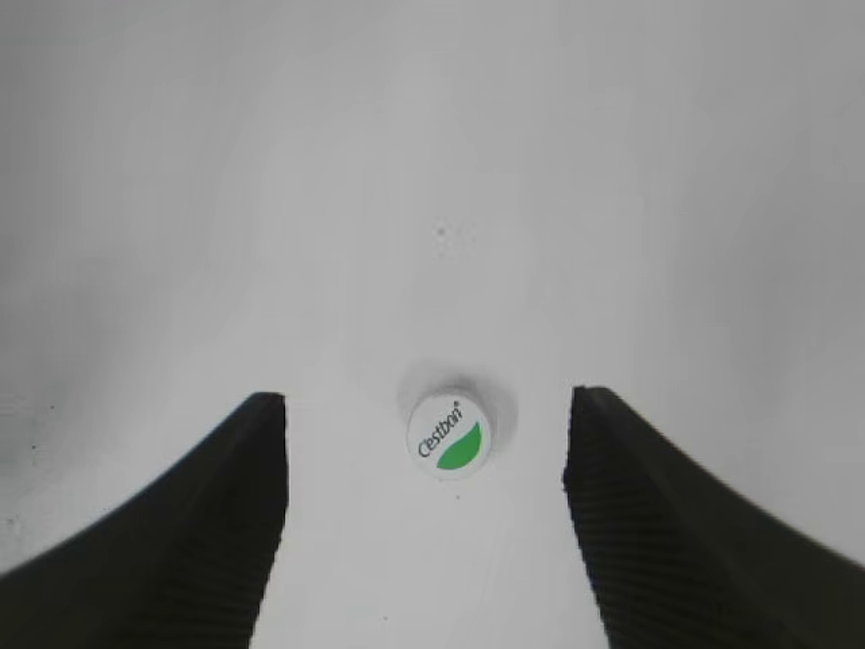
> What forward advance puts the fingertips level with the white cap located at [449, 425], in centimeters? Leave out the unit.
9
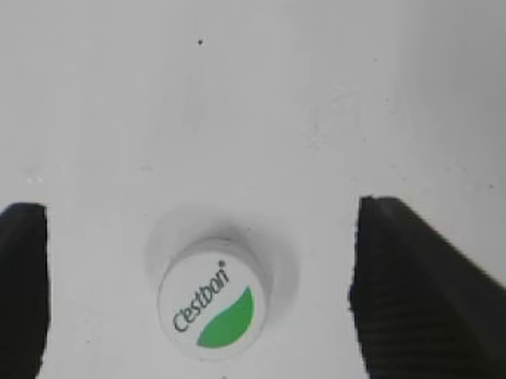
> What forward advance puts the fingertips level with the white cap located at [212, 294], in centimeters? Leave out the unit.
6
